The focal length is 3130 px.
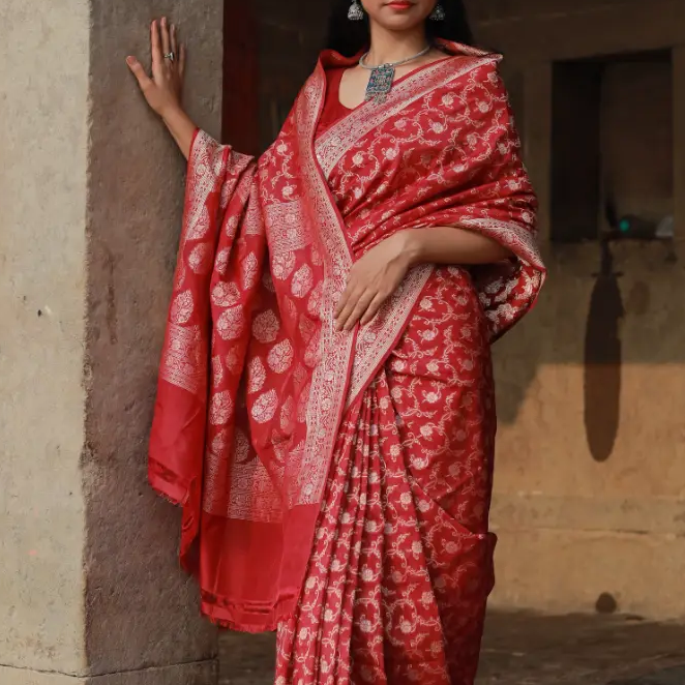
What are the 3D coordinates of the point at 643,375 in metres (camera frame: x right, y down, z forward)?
(1.19, 0.13, 12.35)

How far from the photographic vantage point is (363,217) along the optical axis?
6.24 m

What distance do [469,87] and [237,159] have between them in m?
0.60

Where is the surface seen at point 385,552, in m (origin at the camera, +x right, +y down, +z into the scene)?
(0.08, 0.40, 5.94)

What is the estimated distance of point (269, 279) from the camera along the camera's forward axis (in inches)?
260

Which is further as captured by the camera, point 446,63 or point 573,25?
point 573,25

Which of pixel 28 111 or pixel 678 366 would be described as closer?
pixel 28 111

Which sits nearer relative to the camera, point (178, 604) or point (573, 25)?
point (178, 604)

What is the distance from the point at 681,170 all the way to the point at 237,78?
1.76 m

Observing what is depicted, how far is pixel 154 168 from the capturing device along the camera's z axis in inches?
259

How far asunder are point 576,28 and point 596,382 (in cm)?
143

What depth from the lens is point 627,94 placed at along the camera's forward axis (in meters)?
12.8

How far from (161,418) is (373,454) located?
0.61 m

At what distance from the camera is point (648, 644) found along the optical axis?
11.1 metres

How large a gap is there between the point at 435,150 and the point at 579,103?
671cm

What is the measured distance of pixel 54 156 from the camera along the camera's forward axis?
21.1 ft

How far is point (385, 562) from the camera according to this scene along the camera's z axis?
234 inches

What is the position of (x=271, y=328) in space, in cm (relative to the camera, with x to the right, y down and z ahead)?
(-15, -3, 659)

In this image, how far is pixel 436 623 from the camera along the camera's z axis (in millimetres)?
5930

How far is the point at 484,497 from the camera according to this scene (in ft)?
20.3

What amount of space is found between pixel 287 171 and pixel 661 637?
5.20m
